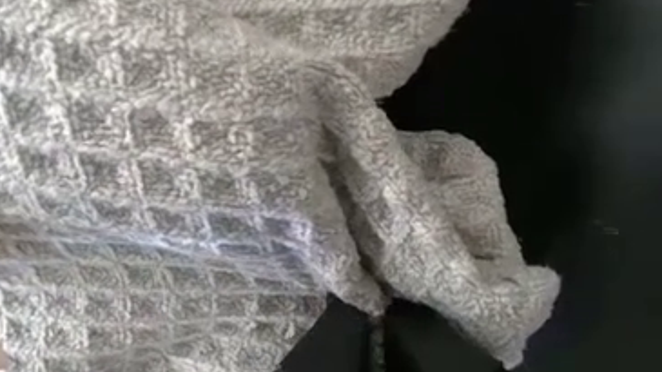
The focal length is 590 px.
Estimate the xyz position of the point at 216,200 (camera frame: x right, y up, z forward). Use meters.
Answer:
(-0.017, -0.002, 0.086)

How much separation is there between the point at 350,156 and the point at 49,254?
5.7 cm

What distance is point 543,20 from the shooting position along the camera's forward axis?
0.101 meters

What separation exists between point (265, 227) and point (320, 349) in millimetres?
21

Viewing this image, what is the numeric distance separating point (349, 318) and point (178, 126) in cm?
3.8

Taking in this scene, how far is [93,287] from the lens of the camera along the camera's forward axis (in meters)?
0.106

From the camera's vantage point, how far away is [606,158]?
4.16 inches

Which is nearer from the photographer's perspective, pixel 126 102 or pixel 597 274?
pixel 126 102

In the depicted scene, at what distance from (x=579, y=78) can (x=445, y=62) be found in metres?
0.023

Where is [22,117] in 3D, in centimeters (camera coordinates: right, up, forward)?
(-4.3, 1.0, 8.1)

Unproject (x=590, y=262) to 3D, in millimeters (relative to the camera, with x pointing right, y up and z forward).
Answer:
(50, -15, 113)

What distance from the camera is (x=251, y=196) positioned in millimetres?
85

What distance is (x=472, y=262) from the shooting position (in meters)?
0.090

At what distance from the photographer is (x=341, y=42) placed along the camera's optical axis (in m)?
0.087

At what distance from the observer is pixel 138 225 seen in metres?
0.090

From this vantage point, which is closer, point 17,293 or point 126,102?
point 126,102

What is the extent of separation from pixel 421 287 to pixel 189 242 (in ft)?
0.122

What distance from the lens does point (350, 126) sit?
0.086m

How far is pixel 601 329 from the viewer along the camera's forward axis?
117mm

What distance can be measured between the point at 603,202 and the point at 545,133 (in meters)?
0.017

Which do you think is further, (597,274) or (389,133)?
(597,274)
